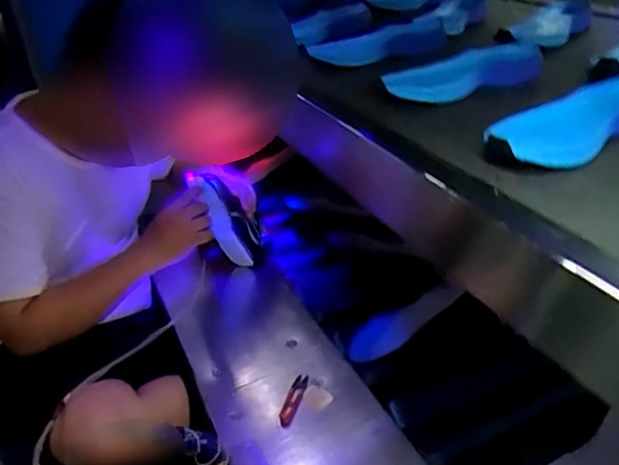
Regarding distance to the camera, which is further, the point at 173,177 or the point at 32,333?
the point at 173,177

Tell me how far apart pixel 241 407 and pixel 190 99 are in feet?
2.721

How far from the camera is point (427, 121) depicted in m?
0.837

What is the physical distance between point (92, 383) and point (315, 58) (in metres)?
0.653

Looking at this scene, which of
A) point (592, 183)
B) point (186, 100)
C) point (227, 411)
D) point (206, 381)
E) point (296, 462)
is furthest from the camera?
point (186, 100)

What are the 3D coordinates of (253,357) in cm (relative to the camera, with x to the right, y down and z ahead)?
(-10.5, 23.2, 106.2)

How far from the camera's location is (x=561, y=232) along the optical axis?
1.643 feet

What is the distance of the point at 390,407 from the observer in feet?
3.125

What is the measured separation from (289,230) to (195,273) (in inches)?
14.59

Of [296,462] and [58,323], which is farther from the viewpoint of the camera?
[58,323]

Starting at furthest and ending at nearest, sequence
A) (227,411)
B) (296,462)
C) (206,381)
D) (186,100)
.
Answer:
1. (186,100)
2. (206,381)
3. (227,411)
4. (296,462)

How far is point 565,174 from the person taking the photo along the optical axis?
23.20 inches

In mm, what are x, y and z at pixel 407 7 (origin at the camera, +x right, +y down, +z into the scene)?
(250, -571, 1473)

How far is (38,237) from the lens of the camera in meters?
0.989

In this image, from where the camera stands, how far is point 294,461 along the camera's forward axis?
32.40 inches

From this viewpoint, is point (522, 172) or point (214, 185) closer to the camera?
point (522, 172)

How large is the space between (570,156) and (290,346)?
1.976ft

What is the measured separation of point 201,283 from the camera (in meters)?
1.088

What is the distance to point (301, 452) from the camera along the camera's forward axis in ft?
2.759

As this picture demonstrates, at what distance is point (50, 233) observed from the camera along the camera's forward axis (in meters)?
0.997

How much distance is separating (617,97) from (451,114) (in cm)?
22.6

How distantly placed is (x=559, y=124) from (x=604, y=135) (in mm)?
52

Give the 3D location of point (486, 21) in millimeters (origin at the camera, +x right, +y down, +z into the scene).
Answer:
(373, -445, 1222)
